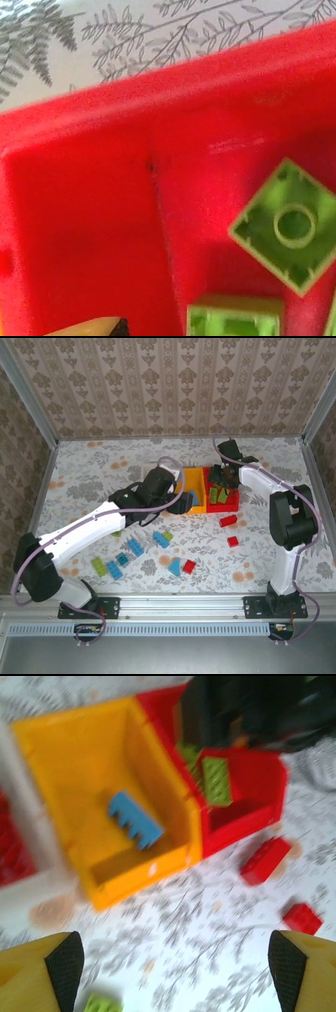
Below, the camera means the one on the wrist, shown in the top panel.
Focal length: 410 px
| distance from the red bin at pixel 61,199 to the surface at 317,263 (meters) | 0.079 |
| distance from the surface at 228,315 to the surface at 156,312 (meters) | 0.026 |
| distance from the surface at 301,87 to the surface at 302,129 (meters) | 0.060 |
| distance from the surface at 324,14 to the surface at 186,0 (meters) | 0.056 |
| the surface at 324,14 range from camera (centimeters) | 14.8 |
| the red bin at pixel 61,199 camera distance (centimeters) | 11.6 |
